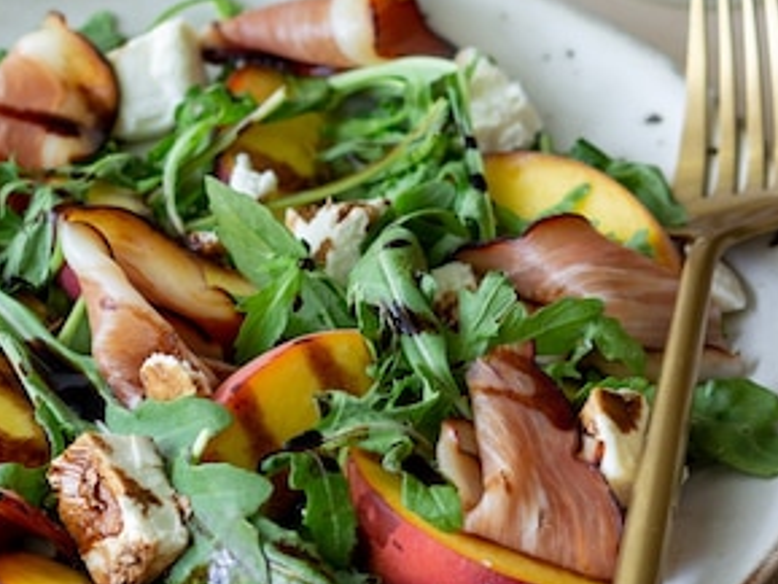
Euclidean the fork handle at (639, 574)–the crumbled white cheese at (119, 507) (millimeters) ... 106
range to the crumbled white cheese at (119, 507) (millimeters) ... 659
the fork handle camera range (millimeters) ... 623
